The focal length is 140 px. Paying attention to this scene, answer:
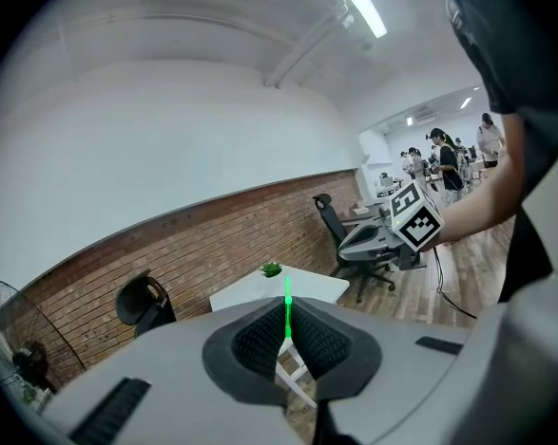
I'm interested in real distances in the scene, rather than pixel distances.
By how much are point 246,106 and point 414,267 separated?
1736 millimetres

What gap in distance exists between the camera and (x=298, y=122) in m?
1.626

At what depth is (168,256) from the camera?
34.38 inches

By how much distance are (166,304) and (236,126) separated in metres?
1.403

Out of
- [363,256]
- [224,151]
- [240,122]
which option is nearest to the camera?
[363,256]

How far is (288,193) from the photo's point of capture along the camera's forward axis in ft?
5.128

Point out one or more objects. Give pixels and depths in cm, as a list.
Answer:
- stick (288,304): 9.9 cm

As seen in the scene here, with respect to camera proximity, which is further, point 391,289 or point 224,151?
point 391,289

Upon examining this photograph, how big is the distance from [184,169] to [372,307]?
6.488 feet

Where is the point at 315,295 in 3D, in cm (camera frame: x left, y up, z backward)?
(-16.7, -34.3, -61.4)

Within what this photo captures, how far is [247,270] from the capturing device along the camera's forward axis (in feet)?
3.921

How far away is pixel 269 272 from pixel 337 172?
6.983 feet

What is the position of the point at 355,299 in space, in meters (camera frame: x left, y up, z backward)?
(-0.816, -0.823, -1.301)

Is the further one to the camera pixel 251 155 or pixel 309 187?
pixel 309 187

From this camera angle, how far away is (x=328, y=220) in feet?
4.399

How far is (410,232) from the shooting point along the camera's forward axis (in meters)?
0.174

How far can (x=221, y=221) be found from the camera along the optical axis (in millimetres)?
1133

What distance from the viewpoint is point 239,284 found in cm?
103.9
